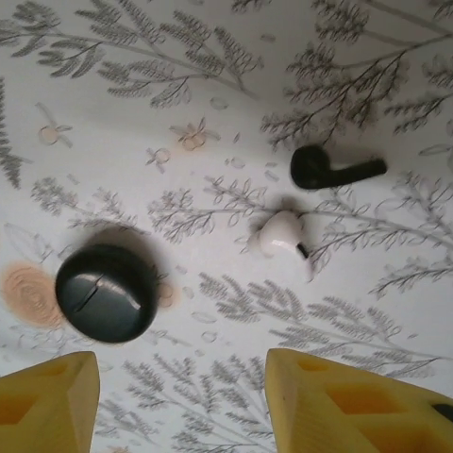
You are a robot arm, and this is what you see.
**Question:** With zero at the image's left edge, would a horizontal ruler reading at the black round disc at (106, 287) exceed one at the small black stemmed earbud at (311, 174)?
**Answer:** no

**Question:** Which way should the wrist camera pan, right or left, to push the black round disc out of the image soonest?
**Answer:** right

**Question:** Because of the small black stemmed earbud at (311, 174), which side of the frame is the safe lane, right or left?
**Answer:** left

